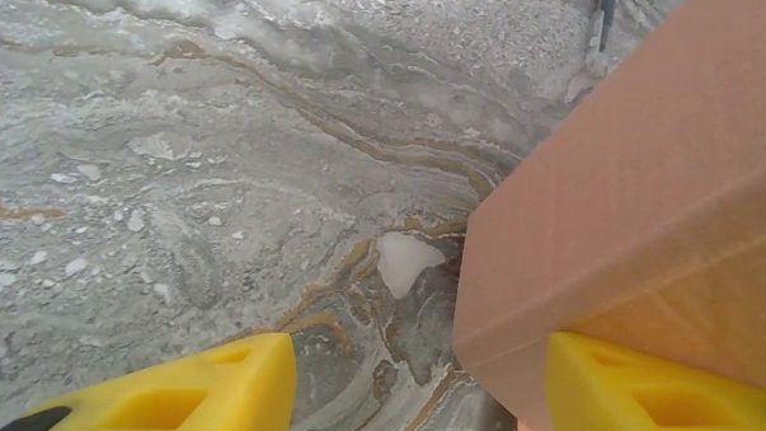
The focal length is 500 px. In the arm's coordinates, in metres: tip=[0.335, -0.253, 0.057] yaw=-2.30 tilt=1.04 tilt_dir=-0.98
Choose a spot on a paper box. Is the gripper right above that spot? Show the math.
Paper box: at (661, 186)
Spot straight below the gripper: (355, 390)
Offset right in the image: about 0.019 m
Offset up in the image: about 0.018 m
Image right, in the arm's axes = (cos(yaw), sin(yaw)) = (cos(-2.30), sin(-2.30)) = (-0.666, -0.746)
Image up, in the arm's axes = (-sin(yaw), cos(yaw)) = (0.746, -0.666)
Move = offset right * image right + offset up * image up = 0.019 * (-0.666, -0.746) + 0.018 * (0.746, -0.666) = (0.001, -0.026) m
Target = tip + move = (0.335, -0.253) + (0.001, -0.026) = (0.336, -0.279) m
Length of the move = sqrt(0.001^2 + (-0.026)^2) = 0.026 m
Lined up (within 0.02 m)? 0.026 >= 0.02, so no
